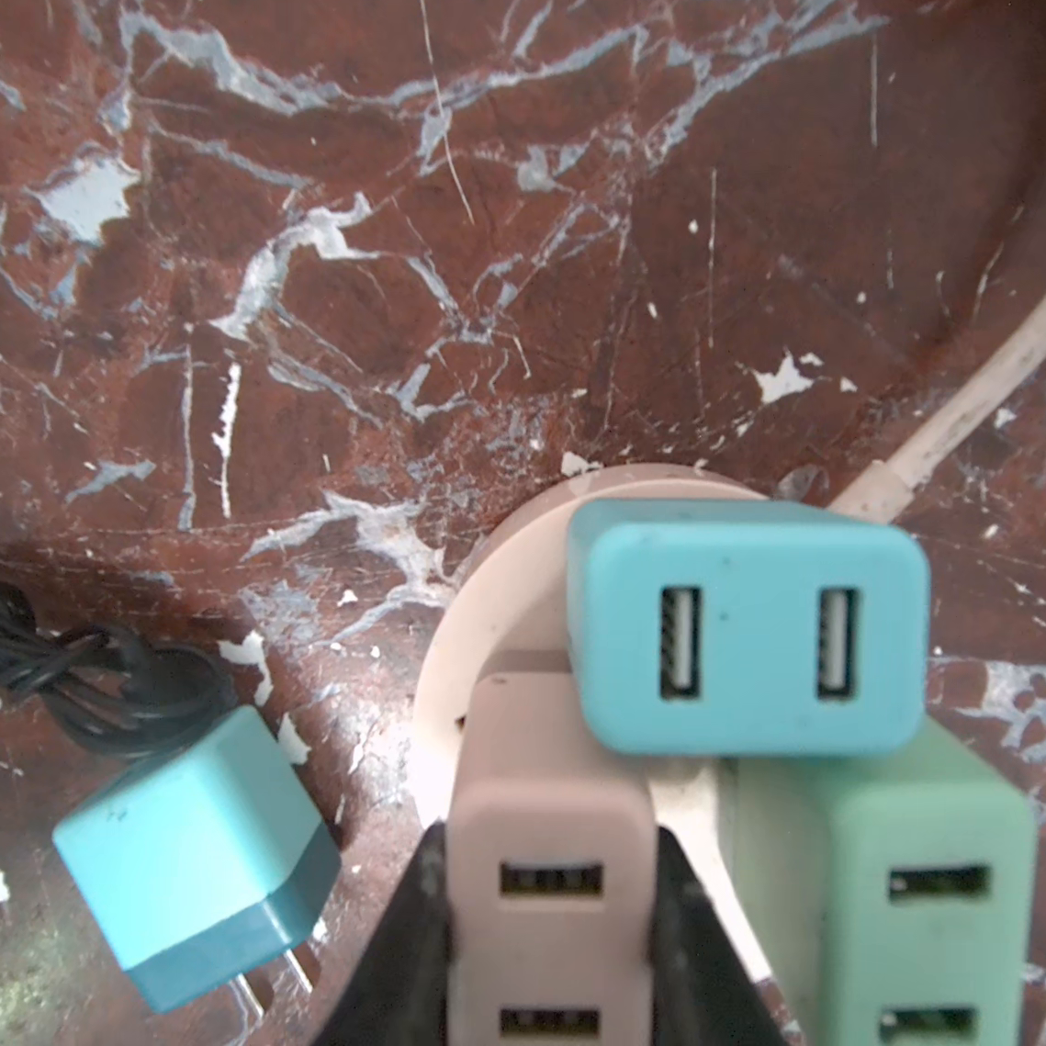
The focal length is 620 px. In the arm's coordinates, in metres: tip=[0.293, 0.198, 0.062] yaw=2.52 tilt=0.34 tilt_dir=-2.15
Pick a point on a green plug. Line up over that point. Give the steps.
Green plug: at (923, 879)
Going straight down, the gripper lands at: (546, 852)
Gap right in the image ≈ 0.050 m
Gap up in the image ≈ 0.006 m, after correcting for the viewing angle (in raw pixels, the point is below the landing spot)
Image right, in the arm's axes = (cos(yaw), sin(yaw)) = (cos(2.52), sin(2.52)) = (-0.813, 0.582)
Image up, in the arm's axes = (-sin(yaw), cos(yaw)) = (-0.582, -0.813)
Move = gap right × image right + gap up × image up = 0.050 × (-0.813, 0.582) + 0.006 × (-0.582, -0.813) = (-0.044, 0.024) m
Target = tip + move = (0.293, 0.198) + (-0.044, 0.024) = (0.249, 0.222) m
Length of the move = √((-0.044)² + 0.024²) = 0.050 m
Already lined up (within 0.02 m)? 0.050 ≥ 0.02, so no
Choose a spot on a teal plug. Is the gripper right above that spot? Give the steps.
Teal plug: at (746, 622)
Going straight down, the gripper lands at: (546, 852)
Gap right in the image ≈ 0.026 m
Gap up in the image ≈ 0.036 m
Image right, in the arm's axes = (cos(yaw), sin(yaw)) = (cos(2.52), sin(2.52)) = (-0.813, 0.582)
Image up, in the arm's axes = (-sin(yaw), cos(yaw)) = (-0.582, -0.813)
Move = gap right × image right + gap up × image up = 0.026 × (-0.813, 0.582) + 0.036 × (-0.582, -0.813) = (-0.042, -0.014) m
Target = tip + move = (0.293, 0.198) + (-0.042, -0.014) = (0.251, 0.184) m
Length of the move = √((-0.042)² + (-0.014)²) = 0.044 m
Lined up (within 0.02 m)? 0.044 ≥ 0.02, so no
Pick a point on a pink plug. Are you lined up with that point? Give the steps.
Pink plug: at (551, 860)
Going straight down, the gripper lands at: (546, 852)
Gap right in the image ≈ 0.001 m
Gap up in the image ≈ 0.008 m
Image right, in the arm's axes = (cos(yaw), sin(yaw)) = (cos(2.52), sin(2.52)) = (-0.813, 0.582)
Image up, in the arm's axes = (-sin(yaw), cos(yaw)) = (-0.582, -0.813)
Move = gap right × image right + gap up × image up = 0.001 × (-0.813, 0.582) + 0.008 × (-0.582, -0.813) = (-0.005, -0.006) m
Target = tip + move = (0.293, 0.198) + (-0.005, -0.006) = (0.288, 0.192) m
Length of the move = √((-0.005)² + (-0.006)²) = 0.008 m
Lined up (within 0.02 m)? 0.008 < 0.02, so yes
